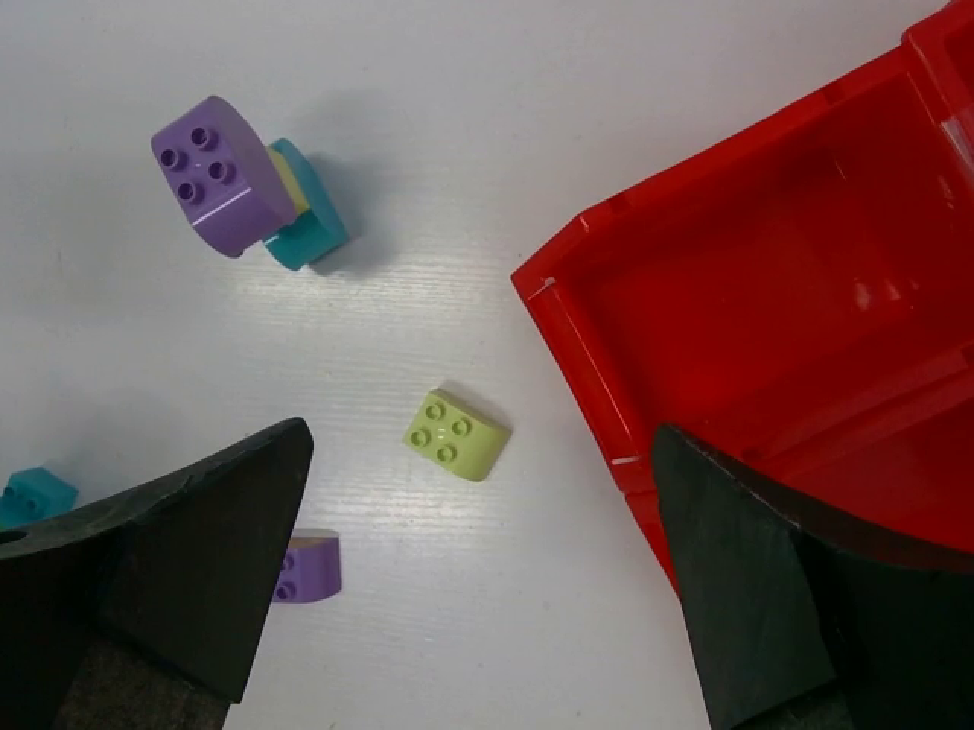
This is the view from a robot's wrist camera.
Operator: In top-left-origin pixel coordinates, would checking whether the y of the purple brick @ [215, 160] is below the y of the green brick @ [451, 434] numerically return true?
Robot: yes
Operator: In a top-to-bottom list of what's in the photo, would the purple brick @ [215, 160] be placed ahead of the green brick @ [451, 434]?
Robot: yes
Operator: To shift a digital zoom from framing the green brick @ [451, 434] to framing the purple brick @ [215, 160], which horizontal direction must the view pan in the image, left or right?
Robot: left
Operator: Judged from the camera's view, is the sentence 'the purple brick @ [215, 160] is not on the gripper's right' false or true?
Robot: true
